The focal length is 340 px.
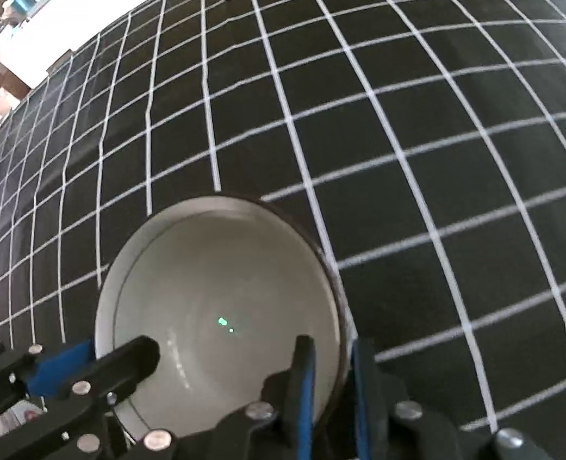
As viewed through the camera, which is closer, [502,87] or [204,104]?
[502,87]

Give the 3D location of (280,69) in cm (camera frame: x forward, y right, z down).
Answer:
(18.3, -0.4, -9.5)

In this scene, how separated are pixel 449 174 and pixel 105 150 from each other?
0.216m

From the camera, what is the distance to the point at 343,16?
7.31 inches

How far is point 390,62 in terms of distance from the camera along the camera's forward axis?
0.162 meters

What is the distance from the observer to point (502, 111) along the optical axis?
0.442 feet

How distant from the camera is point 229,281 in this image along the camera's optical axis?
0.155 m

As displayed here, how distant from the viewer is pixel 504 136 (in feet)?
0.428

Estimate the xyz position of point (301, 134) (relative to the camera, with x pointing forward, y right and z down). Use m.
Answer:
(0.162, 0.008, -0.048)

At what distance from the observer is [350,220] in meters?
0.141

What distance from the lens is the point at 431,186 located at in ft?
0.440

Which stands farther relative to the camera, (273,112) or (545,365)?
(273,112)

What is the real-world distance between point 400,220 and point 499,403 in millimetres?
88

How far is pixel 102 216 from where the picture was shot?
19.0 cm

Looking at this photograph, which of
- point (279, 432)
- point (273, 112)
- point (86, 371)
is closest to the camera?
point (279, 432)

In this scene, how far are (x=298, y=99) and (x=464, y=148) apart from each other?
89mm

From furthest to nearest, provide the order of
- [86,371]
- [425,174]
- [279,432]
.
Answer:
[425,174], [86,371], [279,432]

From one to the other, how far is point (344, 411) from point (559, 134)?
0.170 m

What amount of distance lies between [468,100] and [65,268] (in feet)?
0.853

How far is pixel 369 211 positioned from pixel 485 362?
0.262 feet

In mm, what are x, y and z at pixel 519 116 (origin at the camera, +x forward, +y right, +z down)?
(131, 116, -62)

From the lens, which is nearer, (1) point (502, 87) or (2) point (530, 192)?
(2) point (530, 192)

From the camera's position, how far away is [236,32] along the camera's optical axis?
0.209 m
